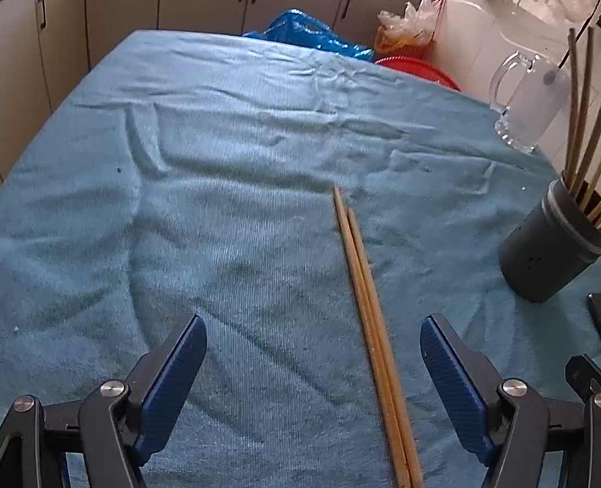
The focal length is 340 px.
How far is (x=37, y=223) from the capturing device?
192 mm

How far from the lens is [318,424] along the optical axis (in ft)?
0.549

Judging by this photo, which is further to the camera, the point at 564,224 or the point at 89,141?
the point at 89,141

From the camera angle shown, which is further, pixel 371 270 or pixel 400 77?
pixel 400 77

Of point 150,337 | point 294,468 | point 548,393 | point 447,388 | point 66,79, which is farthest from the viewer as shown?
point 66,79

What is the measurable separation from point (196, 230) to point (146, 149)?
0.098 m

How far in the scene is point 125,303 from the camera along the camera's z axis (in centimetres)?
18.1

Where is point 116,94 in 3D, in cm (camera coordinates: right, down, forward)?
(-19.7, -15.5, 29.7)

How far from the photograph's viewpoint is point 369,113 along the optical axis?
37.8 centimetres

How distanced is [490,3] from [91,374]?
116.3 centimetres

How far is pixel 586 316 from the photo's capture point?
0.858 ft

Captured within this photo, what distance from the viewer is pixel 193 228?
22.5 cm

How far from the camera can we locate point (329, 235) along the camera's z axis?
0.249 meters

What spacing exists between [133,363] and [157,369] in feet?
0.326

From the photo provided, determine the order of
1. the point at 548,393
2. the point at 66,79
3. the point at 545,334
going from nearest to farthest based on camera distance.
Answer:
the point at 548,393 → the point at 545,334 → the point at 66,79

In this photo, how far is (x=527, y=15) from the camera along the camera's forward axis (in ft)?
1.871

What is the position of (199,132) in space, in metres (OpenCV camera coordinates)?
(-0.091, -0.099, 0.286)

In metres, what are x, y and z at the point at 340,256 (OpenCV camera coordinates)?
(0.029, 0.009, 0.240)

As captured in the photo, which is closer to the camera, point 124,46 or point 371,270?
point 371,270

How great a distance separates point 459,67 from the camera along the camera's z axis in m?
0.889

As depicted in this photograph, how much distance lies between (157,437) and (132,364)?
0.107 meters

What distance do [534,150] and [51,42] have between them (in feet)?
4.851

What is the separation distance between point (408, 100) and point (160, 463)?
0.482 meters
